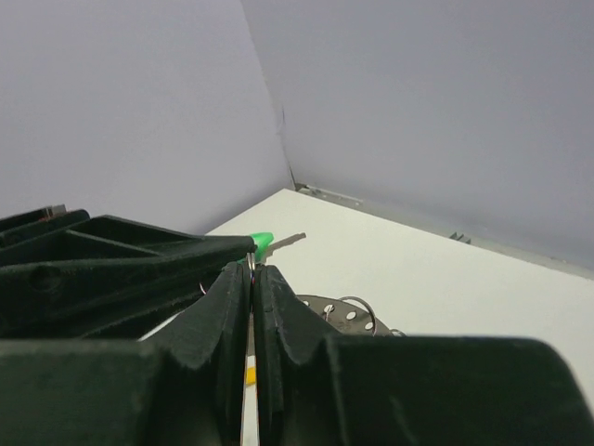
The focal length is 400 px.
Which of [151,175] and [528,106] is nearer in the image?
[528,106]

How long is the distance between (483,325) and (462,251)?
149mm

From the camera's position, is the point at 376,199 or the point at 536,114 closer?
the point at 536,114

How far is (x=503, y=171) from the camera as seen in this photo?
57.3 centimetres

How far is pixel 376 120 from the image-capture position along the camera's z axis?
2.273 ft

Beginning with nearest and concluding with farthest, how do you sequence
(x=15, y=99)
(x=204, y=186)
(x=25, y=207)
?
(x=15, y=99) → (x=25, y=207) → (x=204, y=186)

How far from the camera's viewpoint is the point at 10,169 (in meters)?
0.609

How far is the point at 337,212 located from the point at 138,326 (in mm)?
665

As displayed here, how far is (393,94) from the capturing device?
639 millimetres

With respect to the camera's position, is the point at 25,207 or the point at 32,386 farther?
the point at 25,207

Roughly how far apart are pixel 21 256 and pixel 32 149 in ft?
1.974

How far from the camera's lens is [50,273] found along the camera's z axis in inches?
4.92

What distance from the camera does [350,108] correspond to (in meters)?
0.723

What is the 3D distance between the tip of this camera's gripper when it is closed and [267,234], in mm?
44

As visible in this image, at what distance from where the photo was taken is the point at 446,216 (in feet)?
2.244

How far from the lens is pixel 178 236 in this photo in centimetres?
17.7

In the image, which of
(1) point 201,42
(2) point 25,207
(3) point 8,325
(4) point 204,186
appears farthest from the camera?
(4) point 204,186

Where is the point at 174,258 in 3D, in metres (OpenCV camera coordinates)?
(-0.046, 0.013, 0.148)

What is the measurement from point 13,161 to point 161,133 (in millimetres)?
257

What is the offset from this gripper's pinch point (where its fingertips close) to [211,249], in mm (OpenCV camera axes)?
(-17, -8, 9)

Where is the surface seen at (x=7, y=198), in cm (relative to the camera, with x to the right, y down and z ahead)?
(-47.5, -4.0, 61.7)

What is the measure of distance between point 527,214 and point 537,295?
0.131 metres

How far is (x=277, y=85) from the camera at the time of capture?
844 millimetres

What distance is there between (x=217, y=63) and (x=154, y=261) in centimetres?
73.3

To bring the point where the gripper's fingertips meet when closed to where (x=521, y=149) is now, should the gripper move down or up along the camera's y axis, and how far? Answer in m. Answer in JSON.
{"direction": "up", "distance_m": 0.112}

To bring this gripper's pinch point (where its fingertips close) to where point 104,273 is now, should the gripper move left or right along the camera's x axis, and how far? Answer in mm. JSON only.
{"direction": "left", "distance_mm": 50}

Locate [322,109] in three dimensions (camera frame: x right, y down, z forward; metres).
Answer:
(0.047, -0.218, 0.781)
